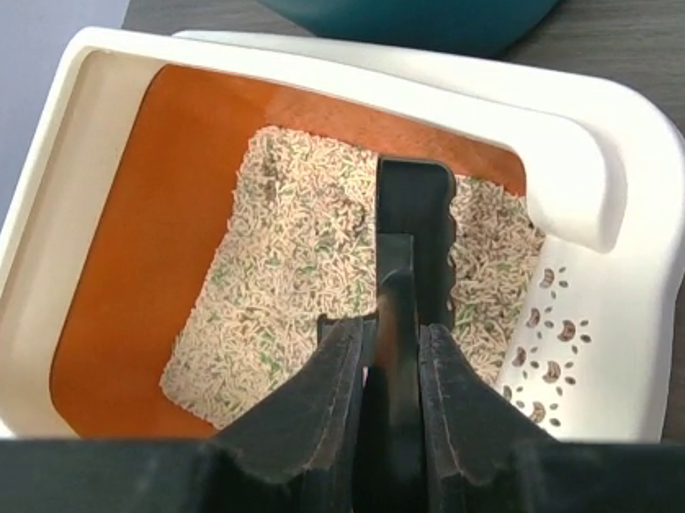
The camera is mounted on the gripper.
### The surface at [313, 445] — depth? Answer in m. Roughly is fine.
0.08 m.

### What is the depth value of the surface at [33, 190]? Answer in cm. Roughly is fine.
40 cm.

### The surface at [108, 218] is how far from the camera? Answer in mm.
452 mm.

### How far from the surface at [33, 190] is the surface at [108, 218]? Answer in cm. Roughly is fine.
6 cm.

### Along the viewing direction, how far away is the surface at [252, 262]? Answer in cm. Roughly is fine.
48 cm.

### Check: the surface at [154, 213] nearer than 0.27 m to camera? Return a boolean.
False

